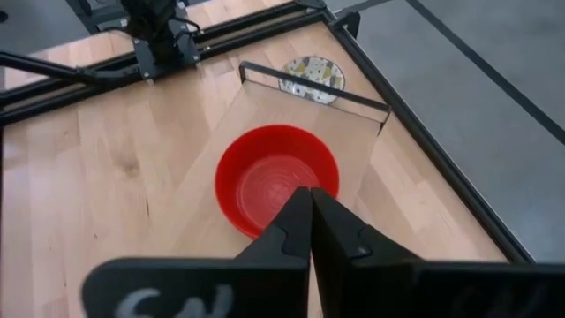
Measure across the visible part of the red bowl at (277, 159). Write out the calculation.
True size ≈ 12.1 cm
Edges: (219, 201), (325, 146)
Size in pixels = sqrt((325 - 219)^2 + (201 - 146)^2) = 119 px
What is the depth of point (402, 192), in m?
0.480
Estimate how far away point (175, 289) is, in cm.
3.5
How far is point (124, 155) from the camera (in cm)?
53.8
